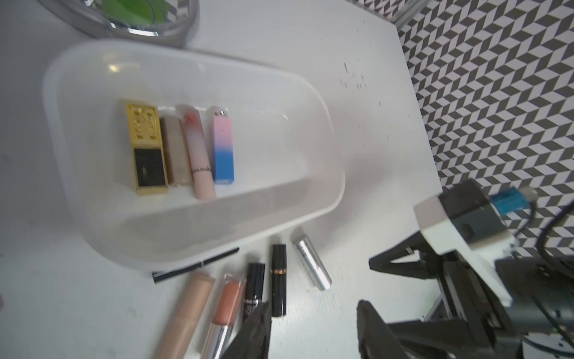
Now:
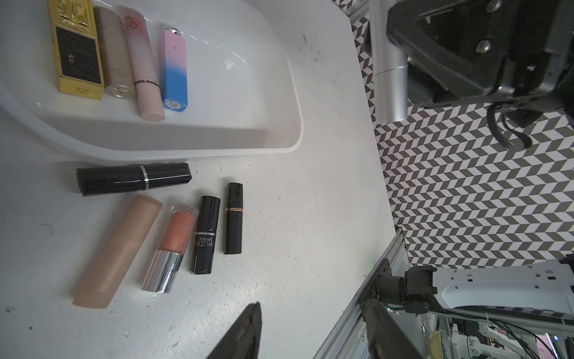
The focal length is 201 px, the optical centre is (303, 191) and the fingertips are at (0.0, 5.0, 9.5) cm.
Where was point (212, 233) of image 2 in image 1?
[258, 300]
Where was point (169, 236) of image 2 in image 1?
[220, 310]
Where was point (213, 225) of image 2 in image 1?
[259, 291]
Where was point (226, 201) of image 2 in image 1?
[271, 263]
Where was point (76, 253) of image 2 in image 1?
[151, 331]
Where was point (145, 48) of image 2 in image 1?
[199, 139]
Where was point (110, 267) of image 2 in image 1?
[174, 346]
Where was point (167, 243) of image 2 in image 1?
[219, 317]
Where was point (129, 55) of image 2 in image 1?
[187, 148]
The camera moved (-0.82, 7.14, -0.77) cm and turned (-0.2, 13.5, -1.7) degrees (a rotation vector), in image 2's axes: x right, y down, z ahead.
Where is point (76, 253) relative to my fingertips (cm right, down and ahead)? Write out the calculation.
Same point in image 1: (151, 331)
Lens distortion: small
With the camera's turn undone = (151, 331) rotated by (0.2, -13.5, 1.7) degrees = (53, 360)
Disparity in y = 360 − 253 = 107 px
Pixels from centre = 360 − 191 = 169 px
Depth = (focal length × move down − pixels from centre × move ahead) / disparity = (201 × 7.14 − 169 × (-0.77)) / 107 = (1435.14 − (-130.13)) / 107 = 1565.27 / 107 = 14.6 cm
Right of the camera ≈ -16.6 cm
Down from the camera ≈ 4.2 cm
Offset = (right, down, depth) − fingertips = (-16.6, 4.2, 14.6) − (0.0, 5.0, 9.5) = (-16.6, -0.8, 5.1) cm
If I closed now, would that point be between the fingertips? no
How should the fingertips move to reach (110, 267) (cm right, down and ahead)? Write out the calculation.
Same point in image 1: (174, 346)
Lens distortion: small
With the camera's turn undone = (174, 346) rotated by (0.2, -13.5, 1.7) degrees = (88, 373)
Disparity in y = 373 − 267 = 106 px
Pixels from centre = 373 − 191 = 182 px
Depth = (focal length × move down − pixels from centre × move ahead) / disparity = (201 × 7.14 − 182 × (-0.77)) / 106 = (1435.14 − (-140.14)) / 106 = 1575.28 / 106 = 14.9 cm
Right of the camera ≈ -14.5 cm
Down from the camera ≈ 5.3 cm
Offset = (right, down, depth) − fingertips = (-14.5, 5.3, 14.9) − (0.0, 5.0, 9.5) = (-14.5, 0.3, 5.4) cm
If I closed now, would that point be between the fingertips? no
